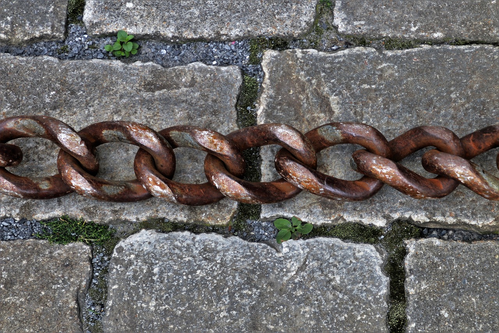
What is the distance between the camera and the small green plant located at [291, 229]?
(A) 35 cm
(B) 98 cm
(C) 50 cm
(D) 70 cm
(D) 70 cm

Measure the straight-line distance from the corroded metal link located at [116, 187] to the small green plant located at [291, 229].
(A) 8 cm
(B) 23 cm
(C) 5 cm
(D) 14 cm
(B) 23 cm

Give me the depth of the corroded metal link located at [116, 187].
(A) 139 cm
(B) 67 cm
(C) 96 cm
(B) 67 cm

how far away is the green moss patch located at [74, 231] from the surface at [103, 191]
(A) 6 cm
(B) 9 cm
(B) 9 cm

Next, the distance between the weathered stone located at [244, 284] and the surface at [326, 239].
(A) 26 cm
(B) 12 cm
(B) 12 cm

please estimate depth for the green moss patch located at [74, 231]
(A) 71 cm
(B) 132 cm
(A) 71 cm

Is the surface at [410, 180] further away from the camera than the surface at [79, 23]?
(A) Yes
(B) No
(B) No

